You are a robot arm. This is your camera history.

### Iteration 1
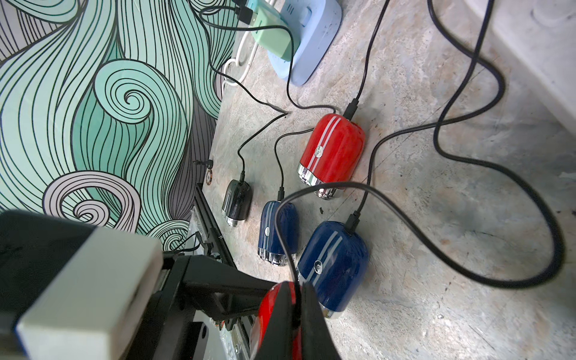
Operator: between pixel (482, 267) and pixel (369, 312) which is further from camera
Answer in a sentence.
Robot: In terms of distance to the camera, between pixel (482, 267) and pixel (369, 312) the larger belongs to pixel (369, 312).

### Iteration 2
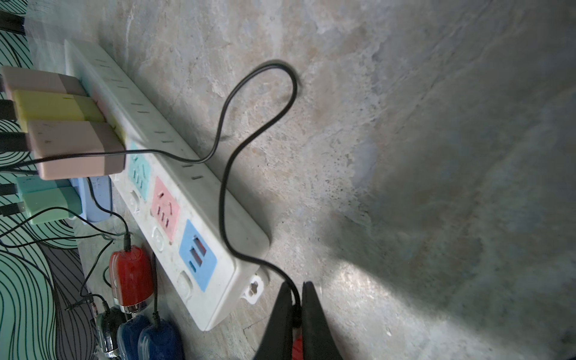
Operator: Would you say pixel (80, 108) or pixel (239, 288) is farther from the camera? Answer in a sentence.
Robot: Comparing pixel (80, 108) with pixel (239, 288), the object at greater depth is pixel (80, 108).
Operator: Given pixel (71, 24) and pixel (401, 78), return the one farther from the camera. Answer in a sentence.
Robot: Between pixel (401, 78) and pixel (71, 24), the one that lies farther from the camera is pixel (71, 24).
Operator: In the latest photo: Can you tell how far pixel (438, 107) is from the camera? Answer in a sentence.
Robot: The camera is separated from pixel (438, 107) by 7.7 cm.

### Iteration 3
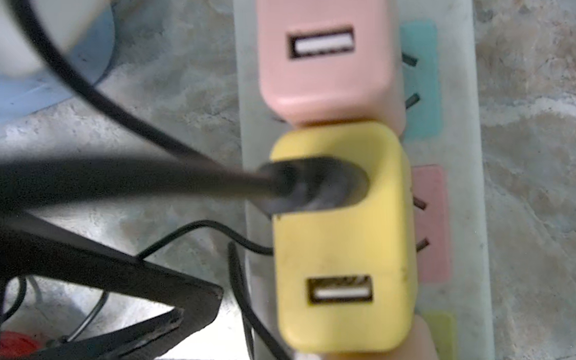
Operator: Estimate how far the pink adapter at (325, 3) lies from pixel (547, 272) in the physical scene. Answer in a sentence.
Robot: As the crow flies, pixel (547, 272) to the pink adapter at (325, 3) is 12.3 cm.
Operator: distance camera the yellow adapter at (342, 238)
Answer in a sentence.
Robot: From the viewpoint of this photo, the yellow adapter at (342, 238) is 6.1 cm away.
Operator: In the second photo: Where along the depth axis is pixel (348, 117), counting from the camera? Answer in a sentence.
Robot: By my estimate, pixel (348, 117) is 9.5 cm from the camera.

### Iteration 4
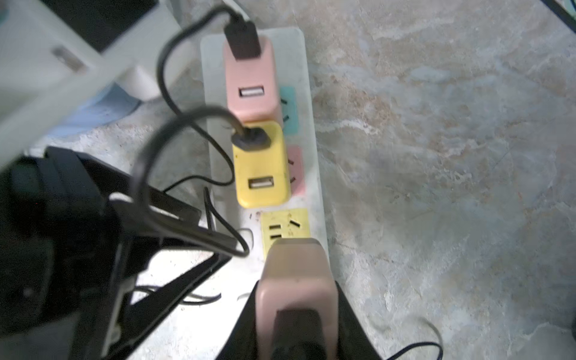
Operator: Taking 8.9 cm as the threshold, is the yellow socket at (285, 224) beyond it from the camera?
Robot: Yes
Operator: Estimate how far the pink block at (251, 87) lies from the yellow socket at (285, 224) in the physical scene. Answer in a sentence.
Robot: A straight line from the yellow socket at (285, 224) to the pink block at (251, 87) would be 8.7 cm long.

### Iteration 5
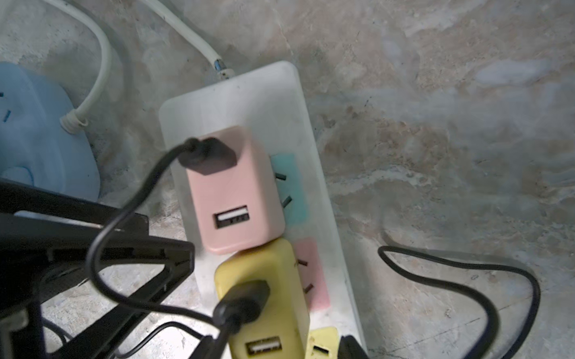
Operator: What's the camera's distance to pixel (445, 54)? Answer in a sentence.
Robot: From the lens, pixel (445, 54) is about 17.0 cm away.
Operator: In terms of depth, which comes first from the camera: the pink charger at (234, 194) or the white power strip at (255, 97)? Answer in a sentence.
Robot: In the depth comparison of the pink charger at (234, 194) and the white power strip at (255, 97), the closer one is the pink charger.
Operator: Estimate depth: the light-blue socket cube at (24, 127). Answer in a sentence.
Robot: Relative to the camera, the light-blue socket cube at (24, 127) sits at a depth of 14.8 cm.

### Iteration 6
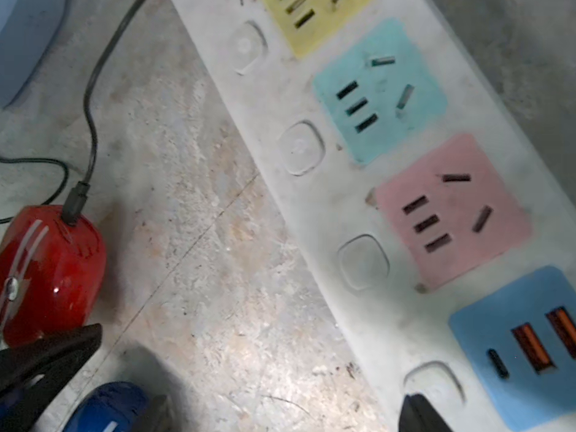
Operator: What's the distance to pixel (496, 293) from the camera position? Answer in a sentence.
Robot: Pixel (496, 293) lies at roughly 12.5 cm from the camera.
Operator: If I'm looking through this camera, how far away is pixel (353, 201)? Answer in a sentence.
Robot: Looking through the camera, pixel (353, 201) is about 13.9 cm away.
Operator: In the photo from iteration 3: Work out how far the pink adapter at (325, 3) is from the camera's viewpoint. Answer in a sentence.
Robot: The camera sees the pink adapter at (325, 3) at a depth of 6.3 cm.
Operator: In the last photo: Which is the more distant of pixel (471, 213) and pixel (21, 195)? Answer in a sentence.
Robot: Checking pixel (471, 213) against pixel (21, 195), the farther from the camera turns out to be pixel (21, 195).
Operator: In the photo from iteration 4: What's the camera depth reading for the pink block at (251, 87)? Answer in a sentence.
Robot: Measured from the camera, the pink block at (251, 87) is 10.0 cm away.
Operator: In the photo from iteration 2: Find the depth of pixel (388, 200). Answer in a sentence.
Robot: Relative to the camera, pixel (388, 200) sits at a depth of 9.1 cm.
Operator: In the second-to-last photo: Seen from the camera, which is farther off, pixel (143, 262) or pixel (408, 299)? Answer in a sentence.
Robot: Seen from the camera, of pixel (143, 262) and pixel (408, 299) the further one is pixel (408, 299).
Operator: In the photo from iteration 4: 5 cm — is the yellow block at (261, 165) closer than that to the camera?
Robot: No
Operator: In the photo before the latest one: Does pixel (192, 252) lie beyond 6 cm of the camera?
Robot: Yes
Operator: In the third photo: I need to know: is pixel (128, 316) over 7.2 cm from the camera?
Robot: Yes
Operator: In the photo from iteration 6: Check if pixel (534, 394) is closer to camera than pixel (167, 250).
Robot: Yes
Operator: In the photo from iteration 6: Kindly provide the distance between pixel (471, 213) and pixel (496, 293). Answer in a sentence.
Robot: A straight line from pixel (471, 213) to pixel (496, 293) would be 2.3 cm long.
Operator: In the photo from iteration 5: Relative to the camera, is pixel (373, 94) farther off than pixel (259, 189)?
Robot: Yes
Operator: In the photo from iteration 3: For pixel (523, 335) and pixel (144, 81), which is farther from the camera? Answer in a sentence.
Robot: Between pixel (523, 335) and pixel (144, 81), the more distant from the lens is pixel (144, 81).
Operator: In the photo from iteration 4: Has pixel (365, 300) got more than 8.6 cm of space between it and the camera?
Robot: Yes
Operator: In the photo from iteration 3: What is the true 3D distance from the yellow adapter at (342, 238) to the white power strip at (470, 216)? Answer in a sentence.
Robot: Measured in 3D, the distance from the yellow adapter at (342, 238) to the white power strip at (470, 216) is 6.1 cm.
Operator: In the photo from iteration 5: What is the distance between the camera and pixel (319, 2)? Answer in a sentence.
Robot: The scene depth at pixel (319, 2) is 17.7 cm.
